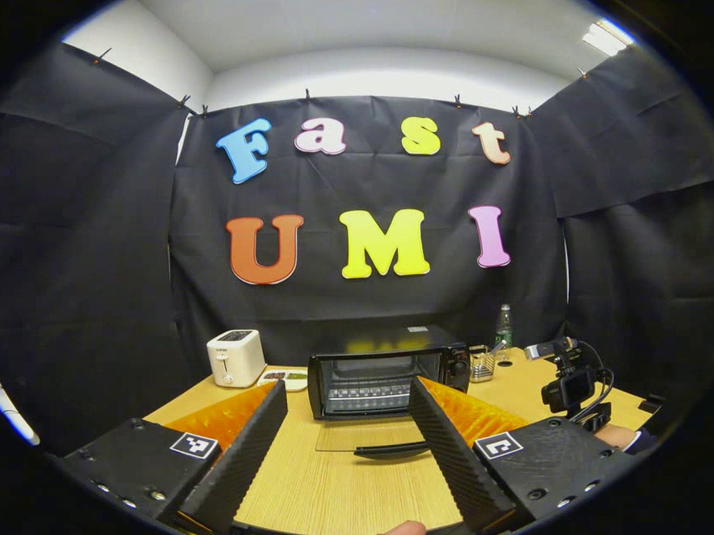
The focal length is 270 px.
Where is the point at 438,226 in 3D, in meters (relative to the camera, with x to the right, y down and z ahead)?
(0.319, -0.183, 0.999)

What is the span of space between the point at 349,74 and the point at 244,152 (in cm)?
88.7

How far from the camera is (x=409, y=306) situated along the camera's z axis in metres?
0.951

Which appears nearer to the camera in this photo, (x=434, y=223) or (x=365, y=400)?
(x=365, y=400)

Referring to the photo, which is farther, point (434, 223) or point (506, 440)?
point (434, 223)

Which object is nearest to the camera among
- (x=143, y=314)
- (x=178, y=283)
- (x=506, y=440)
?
(x=506, y=440)

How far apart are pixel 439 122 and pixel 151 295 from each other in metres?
1.484

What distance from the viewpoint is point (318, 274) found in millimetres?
951

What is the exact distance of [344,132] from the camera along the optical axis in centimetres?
101.7

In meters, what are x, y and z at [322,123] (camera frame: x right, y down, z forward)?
(-0.149, -0.720, 1.009)

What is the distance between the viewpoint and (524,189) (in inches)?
40.00

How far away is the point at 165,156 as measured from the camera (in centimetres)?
80.6

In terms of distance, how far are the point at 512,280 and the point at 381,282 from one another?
0.562m

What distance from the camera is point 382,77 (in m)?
1.184

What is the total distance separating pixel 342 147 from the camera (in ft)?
3.320

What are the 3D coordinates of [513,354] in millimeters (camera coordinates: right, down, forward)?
(529, 333, 743)

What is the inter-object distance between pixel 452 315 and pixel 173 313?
107.5 cm

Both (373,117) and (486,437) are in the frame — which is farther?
(373,117)

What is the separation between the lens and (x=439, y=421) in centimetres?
9.4

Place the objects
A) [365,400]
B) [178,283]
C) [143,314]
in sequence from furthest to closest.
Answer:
1. [178,283]
2. [143,314]
3. [365,400]

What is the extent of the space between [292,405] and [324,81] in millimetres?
1708

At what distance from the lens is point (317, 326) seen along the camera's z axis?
3.051 ft

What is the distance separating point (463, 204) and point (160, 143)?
4.311 feet
